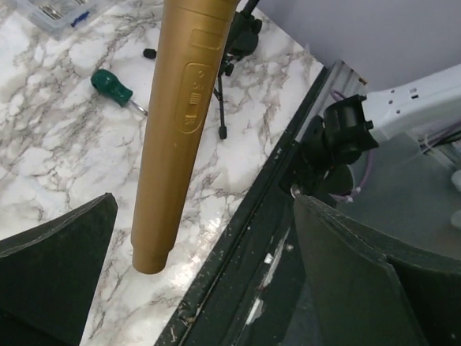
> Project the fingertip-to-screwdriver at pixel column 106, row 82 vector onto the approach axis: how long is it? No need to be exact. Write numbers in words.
Twenty-nine centimetres
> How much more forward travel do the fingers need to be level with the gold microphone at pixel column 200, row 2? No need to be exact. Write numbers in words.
Seven centimetres
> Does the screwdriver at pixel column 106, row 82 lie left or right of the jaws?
Left
